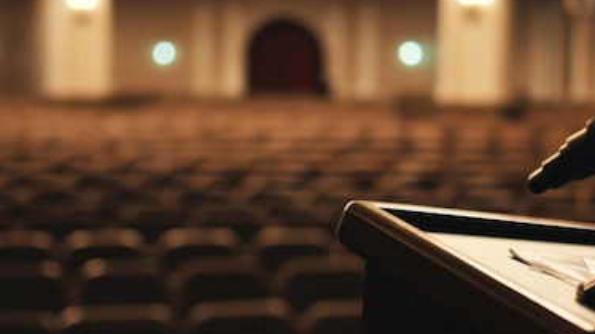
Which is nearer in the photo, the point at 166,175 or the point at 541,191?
the point at 541,191

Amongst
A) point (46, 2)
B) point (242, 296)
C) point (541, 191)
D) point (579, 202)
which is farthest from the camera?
point (46, 2)

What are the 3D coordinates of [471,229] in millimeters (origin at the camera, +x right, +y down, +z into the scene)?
(240, 87, 1462)

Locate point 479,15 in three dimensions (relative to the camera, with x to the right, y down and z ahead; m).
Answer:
(2.94, -2.46, 17.09)

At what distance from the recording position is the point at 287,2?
21.4 m

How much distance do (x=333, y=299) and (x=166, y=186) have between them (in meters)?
3.91

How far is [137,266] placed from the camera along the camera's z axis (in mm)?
4979

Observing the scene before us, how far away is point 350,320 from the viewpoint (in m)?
4.20

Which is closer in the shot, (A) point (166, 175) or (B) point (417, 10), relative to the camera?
(A) point (166, 175)

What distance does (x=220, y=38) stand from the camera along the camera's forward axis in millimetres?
21472

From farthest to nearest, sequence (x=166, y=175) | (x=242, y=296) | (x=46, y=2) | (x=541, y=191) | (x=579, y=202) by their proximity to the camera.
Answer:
(x=46, y=2), (x=166, y=175), (x=579, y=202), (x=242, y=296), (x=541, y=191)

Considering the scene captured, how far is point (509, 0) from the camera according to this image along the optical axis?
17106 millimetres

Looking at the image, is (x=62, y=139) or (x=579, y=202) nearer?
(x=579, y=202)

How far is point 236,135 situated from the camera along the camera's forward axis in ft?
39.8

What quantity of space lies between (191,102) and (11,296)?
13.3 m

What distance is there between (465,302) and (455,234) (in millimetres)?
444

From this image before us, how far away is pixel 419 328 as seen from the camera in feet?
4.42

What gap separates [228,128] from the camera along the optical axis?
1293cm

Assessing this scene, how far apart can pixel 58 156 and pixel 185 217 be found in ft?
12.2

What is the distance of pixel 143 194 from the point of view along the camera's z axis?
7.96 meters

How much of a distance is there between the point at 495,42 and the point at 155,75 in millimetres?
7613

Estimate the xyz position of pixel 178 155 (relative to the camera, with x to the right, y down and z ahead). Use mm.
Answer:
(-1191, -121, 10704)

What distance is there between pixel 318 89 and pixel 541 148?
35.2ft
